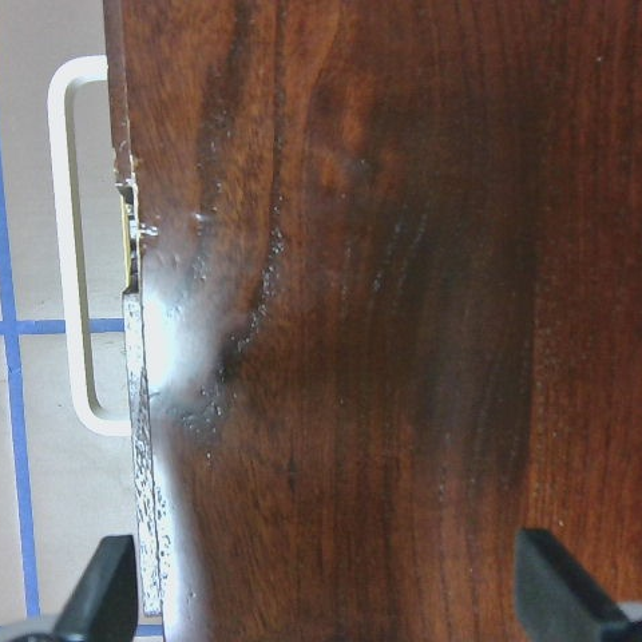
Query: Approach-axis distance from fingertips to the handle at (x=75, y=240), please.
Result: about 0.127 metres
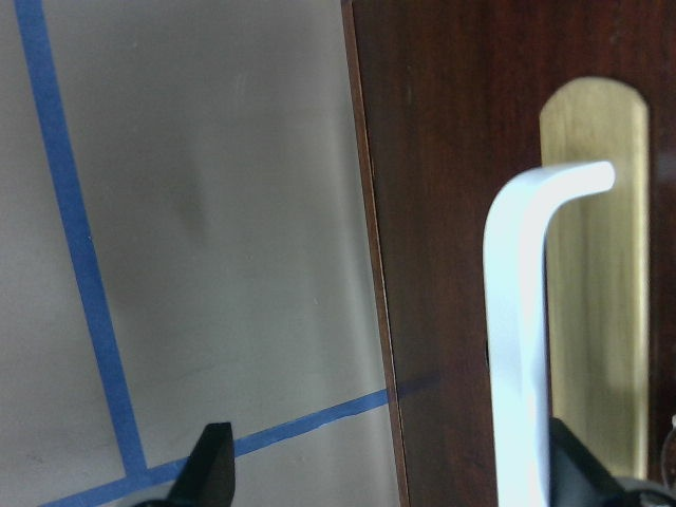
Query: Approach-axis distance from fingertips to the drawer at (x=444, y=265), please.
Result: about 0.058 metres
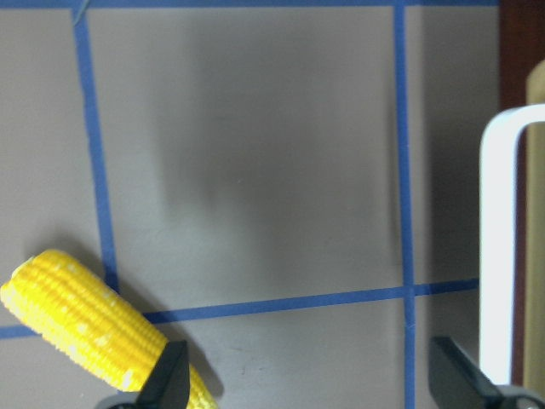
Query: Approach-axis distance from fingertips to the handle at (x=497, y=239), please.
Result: about 0.025 metres
